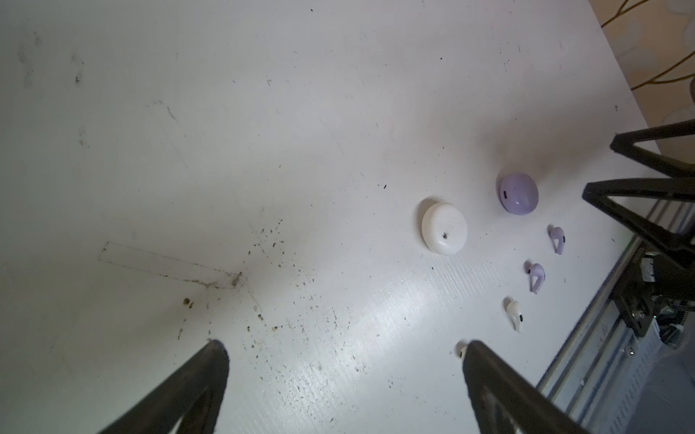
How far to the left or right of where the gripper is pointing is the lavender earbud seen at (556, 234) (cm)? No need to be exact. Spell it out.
Right twenty-seven centimetres.
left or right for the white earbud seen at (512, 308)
Right.
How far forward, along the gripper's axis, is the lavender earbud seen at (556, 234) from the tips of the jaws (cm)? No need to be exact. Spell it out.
Twenty-one centimetres.
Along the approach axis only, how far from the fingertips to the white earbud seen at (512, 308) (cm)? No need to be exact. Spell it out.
Thirteen centimetres.
